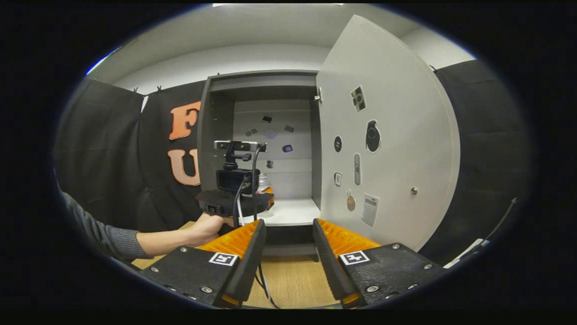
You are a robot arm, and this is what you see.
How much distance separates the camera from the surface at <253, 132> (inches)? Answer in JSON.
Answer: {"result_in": 31.0}
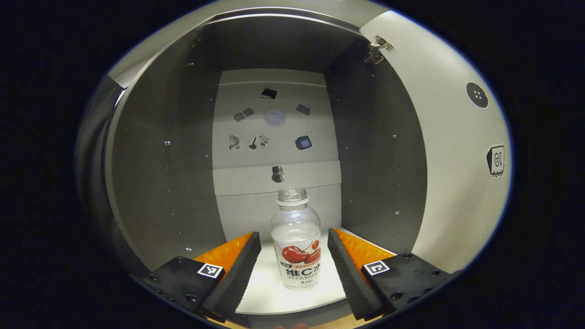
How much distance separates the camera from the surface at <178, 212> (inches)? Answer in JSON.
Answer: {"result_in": 5.9}
